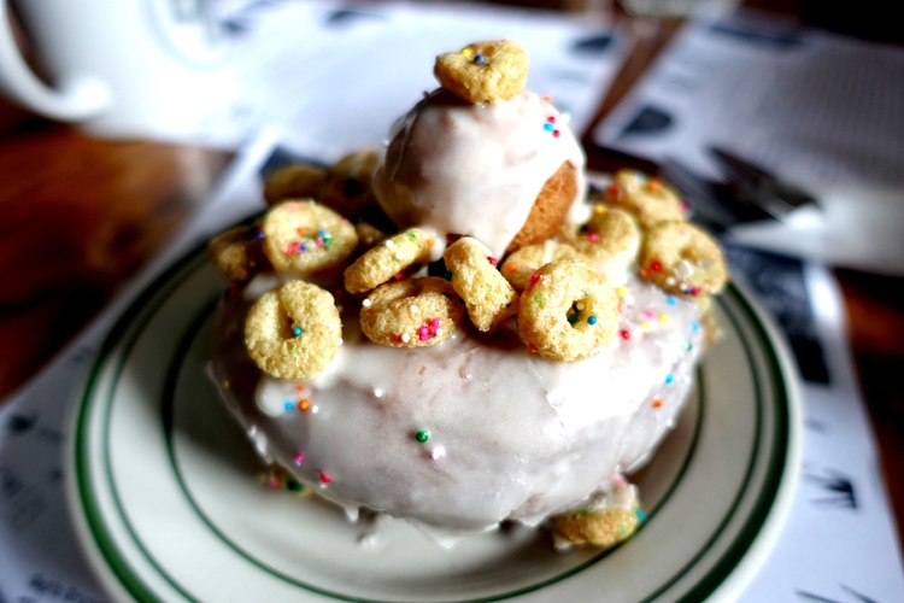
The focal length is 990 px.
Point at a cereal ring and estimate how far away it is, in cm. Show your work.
Pixel: (411, 312)
Edge pixels: (360, 320), (462, 306)
Size in the image = sqrt((462 - 360)^2 + (320 - 306)^2) = 103 px
Physical size ≈ 1.8 cm
Distance = focal length * physical size / size in the image = 990 * 1.8 / 103 = 17.3 cm
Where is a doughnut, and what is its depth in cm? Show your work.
Pixel: (448, 367)
Edge pixels: (217, 385), (709, 265)
Size in the image = sqrt((709 - 217)^2 + (385 - 265)^2) = 506 px
Physical size ≈ 9.2 cm
Distance = focal length * physical size / size in the image = 990 * 9.2 / 506 = 18.0 cm
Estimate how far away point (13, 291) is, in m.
0.254
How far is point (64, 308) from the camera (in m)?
0.251
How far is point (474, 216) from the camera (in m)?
0.185
